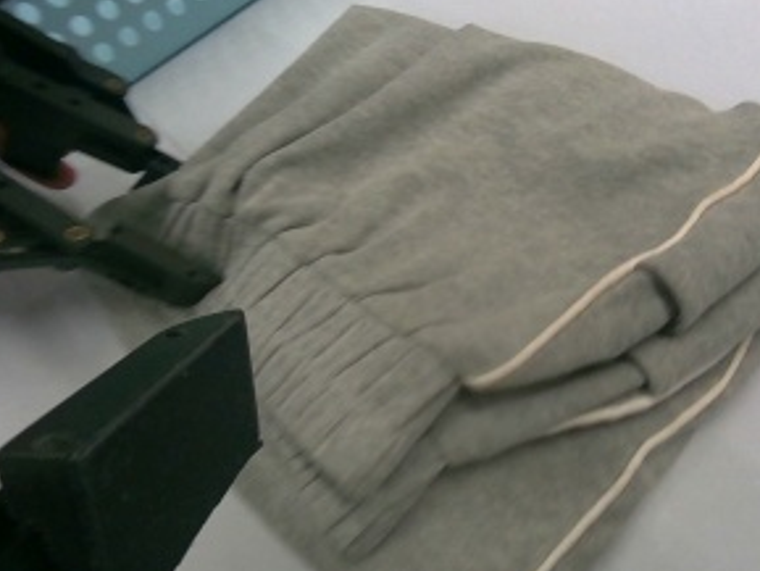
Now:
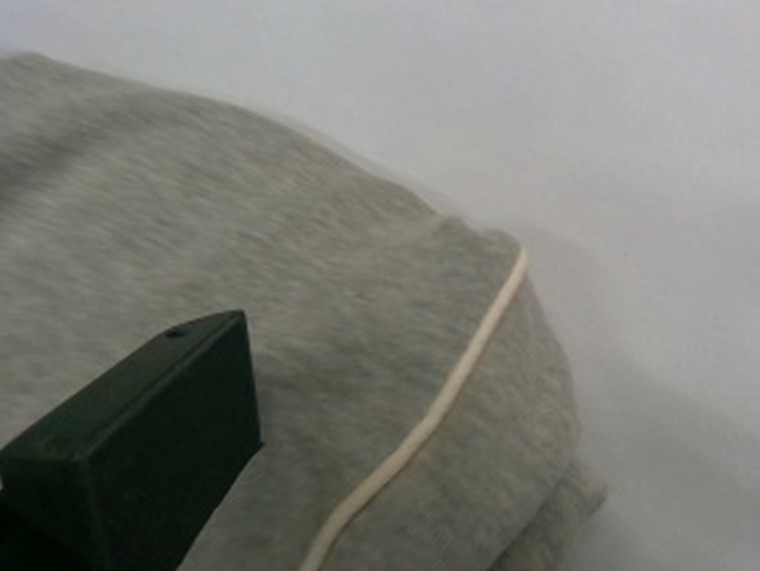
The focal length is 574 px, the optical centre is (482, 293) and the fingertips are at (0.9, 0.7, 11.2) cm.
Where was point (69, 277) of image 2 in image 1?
[475, 144]
